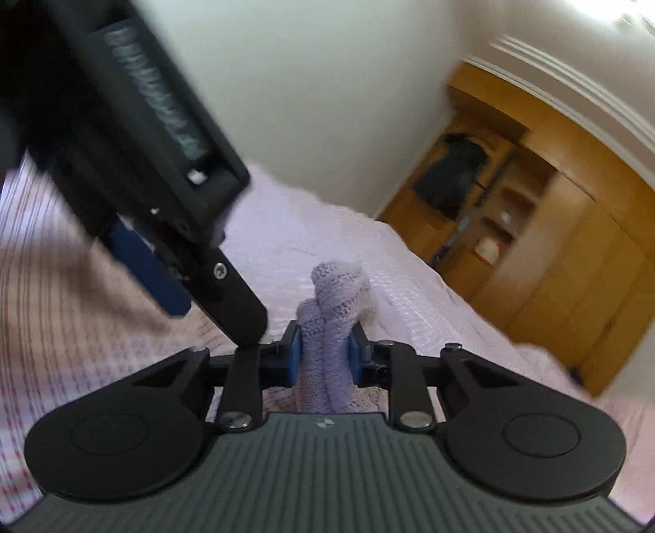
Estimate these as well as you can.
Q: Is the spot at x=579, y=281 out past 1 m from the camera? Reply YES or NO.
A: YES.
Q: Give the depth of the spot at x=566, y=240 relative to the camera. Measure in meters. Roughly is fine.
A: The spot at x=566, y=240 is at a depth of 2.2 m.
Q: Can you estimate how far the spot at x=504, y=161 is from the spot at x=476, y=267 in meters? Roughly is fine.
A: As the crow flies, the spot at x=476, y=267 to the spot at x=504, y=161 is 1.3 m.
